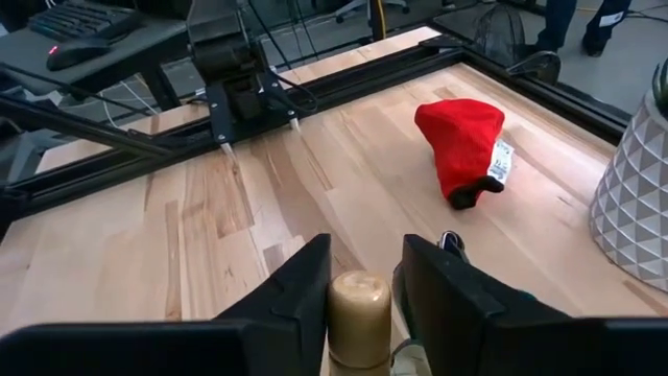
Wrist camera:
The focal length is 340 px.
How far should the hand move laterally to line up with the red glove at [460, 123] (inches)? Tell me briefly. Roughly 4.5 inches to the right.
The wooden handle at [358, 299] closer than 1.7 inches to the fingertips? yes
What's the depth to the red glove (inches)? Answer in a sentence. The camera is 13.8 inches from the red glove.
